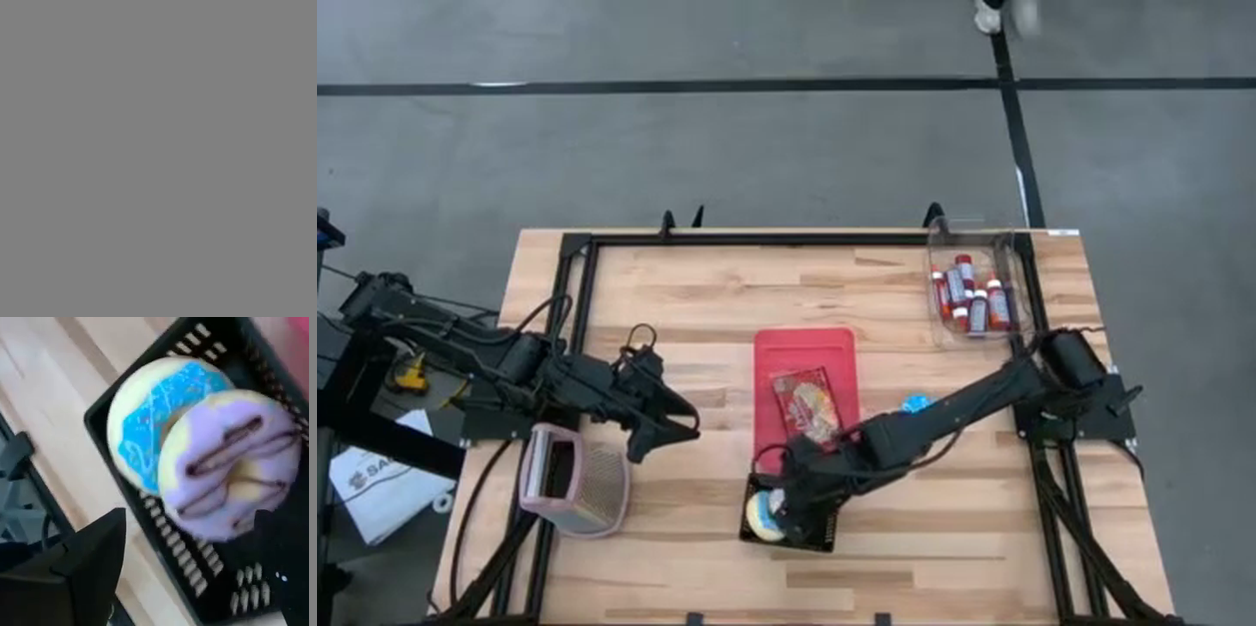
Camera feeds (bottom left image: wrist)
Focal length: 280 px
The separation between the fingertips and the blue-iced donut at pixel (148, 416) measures 6.2 cm.
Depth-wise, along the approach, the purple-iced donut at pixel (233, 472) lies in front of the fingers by 3.7 cm.
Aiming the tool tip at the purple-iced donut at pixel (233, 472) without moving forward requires 2.4 cm to the right and 0.7 cm up.
